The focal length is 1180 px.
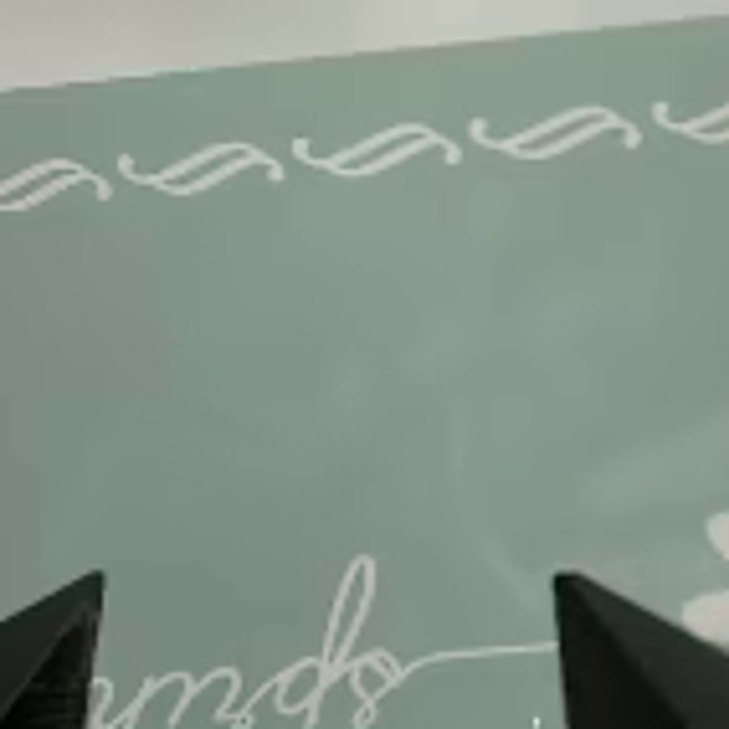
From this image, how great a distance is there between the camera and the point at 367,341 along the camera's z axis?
0.863 ft

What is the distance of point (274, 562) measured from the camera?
27.9 cm

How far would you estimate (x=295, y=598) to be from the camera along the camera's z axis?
0.281m

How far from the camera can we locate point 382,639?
0.284 metres

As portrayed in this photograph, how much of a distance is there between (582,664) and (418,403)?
0.317ft

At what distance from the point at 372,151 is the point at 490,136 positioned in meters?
0.025

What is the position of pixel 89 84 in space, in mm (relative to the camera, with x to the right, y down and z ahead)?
(-58, -59, 245)

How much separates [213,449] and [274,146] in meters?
0.071

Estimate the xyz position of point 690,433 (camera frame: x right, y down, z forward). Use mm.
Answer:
(74, 16, 270)

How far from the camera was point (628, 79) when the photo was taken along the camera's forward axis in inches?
9.71

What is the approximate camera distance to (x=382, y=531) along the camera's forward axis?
0.906 ft

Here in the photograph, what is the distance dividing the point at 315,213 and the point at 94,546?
0.315ft

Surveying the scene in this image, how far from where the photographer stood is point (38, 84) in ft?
0.803

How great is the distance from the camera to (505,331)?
263mm

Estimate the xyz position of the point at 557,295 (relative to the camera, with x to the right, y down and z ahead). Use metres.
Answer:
(0.042, -0.015, 0.260)

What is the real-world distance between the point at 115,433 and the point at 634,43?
0.464ft

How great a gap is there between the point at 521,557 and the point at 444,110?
105 mm

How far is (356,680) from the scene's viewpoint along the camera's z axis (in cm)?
28.7
